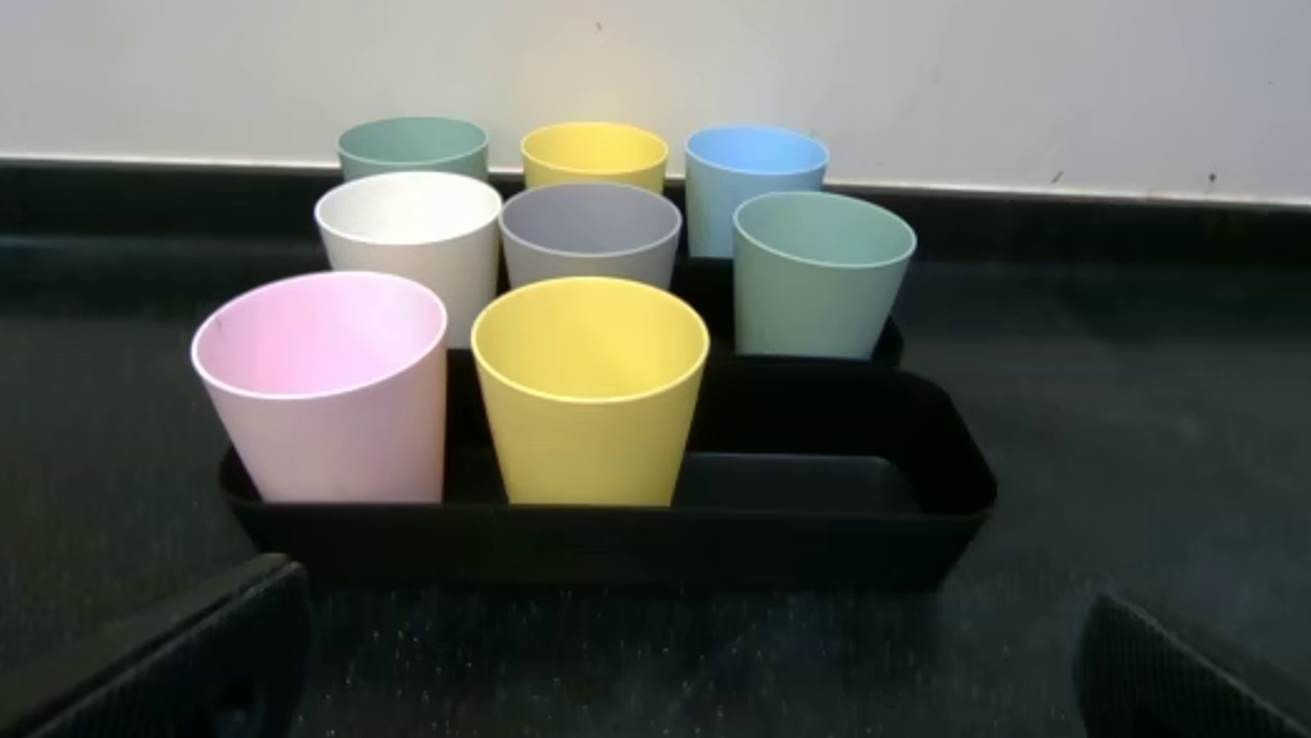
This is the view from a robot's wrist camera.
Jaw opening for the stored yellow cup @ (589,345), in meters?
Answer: 0.07 meters
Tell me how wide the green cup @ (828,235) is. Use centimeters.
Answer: 7 centimeters
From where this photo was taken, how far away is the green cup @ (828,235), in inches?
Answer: 14 inches
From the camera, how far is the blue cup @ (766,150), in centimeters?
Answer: 44 centimeters
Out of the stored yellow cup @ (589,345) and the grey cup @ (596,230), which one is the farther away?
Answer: The grey cup
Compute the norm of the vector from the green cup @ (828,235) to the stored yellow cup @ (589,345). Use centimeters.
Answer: 13 centimeters
